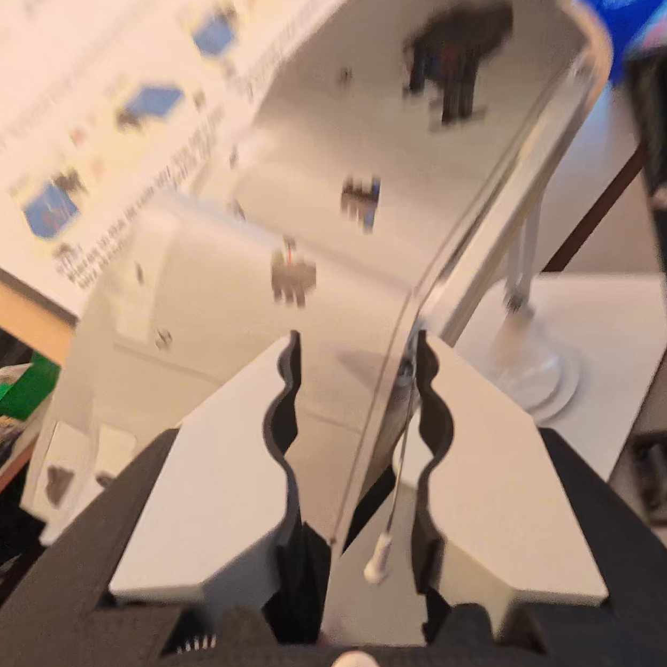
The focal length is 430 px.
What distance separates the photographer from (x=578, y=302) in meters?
0.356

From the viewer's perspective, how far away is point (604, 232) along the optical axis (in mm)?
392

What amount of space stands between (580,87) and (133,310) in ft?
0.798

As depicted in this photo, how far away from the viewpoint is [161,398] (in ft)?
0.612

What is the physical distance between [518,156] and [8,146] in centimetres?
26.0

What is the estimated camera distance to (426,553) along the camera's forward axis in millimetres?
67

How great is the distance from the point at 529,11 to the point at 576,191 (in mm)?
284

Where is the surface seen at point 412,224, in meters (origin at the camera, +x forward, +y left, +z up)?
(0.213, -0.039, 0.050)

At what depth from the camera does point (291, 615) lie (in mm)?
226

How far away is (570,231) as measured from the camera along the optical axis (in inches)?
16.54

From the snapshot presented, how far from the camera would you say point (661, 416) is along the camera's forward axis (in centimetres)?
26.4

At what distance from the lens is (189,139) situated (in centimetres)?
23.9

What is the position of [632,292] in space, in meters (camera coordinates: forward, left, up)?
(0.332, -0.238, 0.030)

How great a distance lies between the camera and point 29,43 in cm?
29.0

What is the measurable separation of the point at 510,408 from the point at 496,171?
0.169 metres

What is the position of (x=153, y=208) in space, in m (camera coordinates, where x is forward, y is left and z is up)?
(0.195, 0.075, 0.050)
